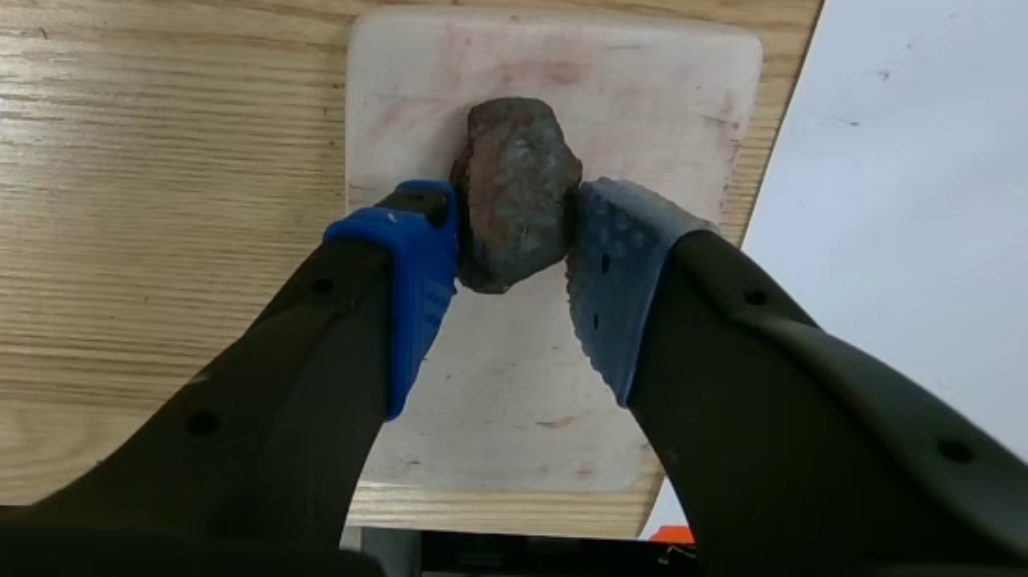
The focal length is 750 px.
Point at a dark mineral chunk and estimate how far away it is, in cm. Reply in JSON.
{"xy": [514, 174], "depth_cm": 12.2}
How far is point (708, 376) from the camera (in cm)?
9.8
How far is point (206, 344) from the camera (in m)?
0.149
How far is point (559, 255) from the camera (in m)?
0.131
